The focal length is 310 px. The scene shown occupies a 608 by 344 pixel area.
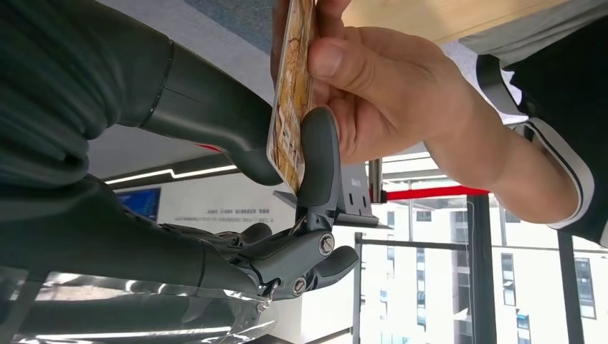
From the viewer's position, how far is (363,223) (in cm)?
127.8

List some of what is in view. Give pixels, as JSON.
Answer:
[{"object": "yellowish patterned card", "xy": [289, 94]}]

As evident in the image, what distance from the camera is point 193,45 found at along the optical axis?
194.1 centimetres

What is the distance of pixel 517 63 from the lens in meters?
0.758
